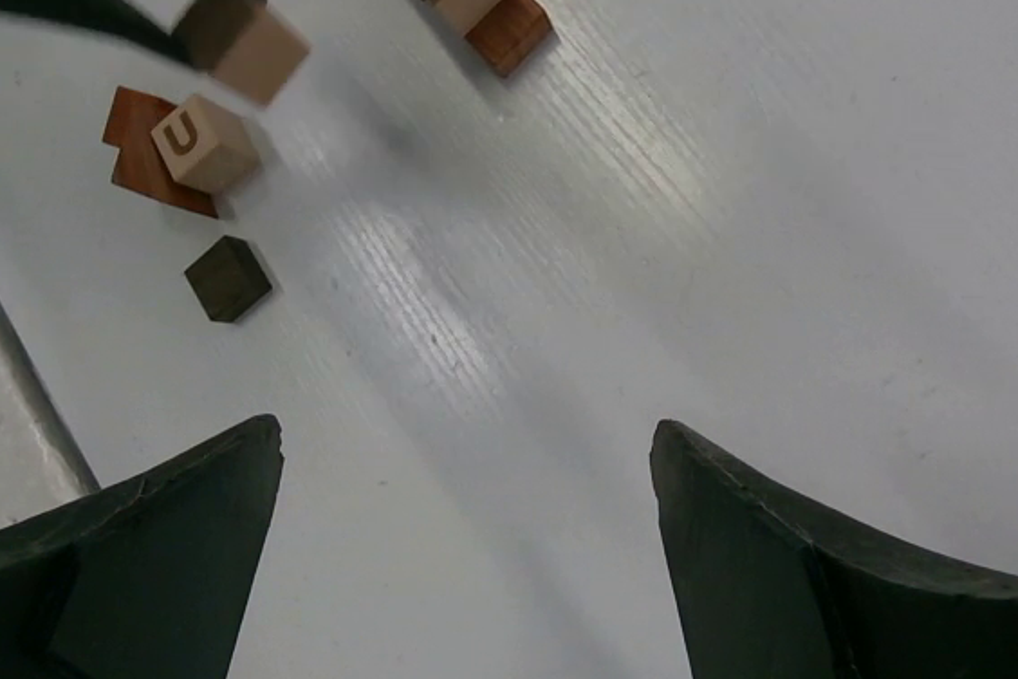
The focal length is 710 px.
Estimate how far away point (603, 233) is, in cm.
28.7
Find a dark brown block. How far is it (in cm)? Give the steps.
Position in the image: (228, 279)
Edges: (204, 253), (250, 306)
Apparent size = sqrt((250 - 204)^2 + (306 - 253)^2) = 70 px
Physical size ≈ 3.3 cm
Distance = focal length * physical size / apparent size = 710 * 3.3 / 70 = 33.5 cm
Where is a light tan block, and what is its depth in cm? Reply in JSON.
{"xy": [204, 143], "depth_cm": 31.4}
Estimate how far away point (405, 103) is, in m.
0.316
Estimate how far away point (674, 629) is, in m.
0.274
